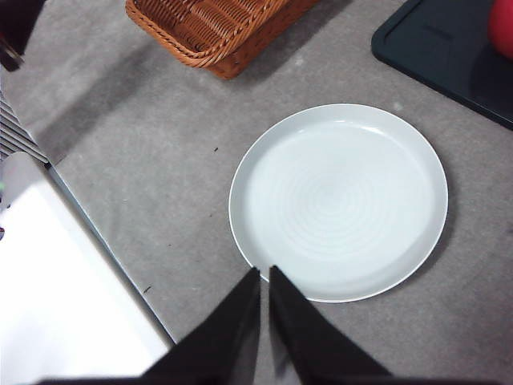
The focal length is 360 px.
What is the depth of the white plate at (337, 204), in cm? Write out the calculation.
Actual size: about 18.4 cm
Edge pixels: (244, 158), (434, 244)
Size in pixels = sqrt((434 - 244)^2 + (244 - 158)^2) = 209 px
Distance = focal length * actual size / size in pixels = 360 * 18.4 / 209 = 31.7 cm
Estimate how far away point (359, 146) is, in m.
0.340
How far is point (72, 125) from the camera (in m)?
0.477
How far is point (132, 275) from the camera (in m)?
0.358
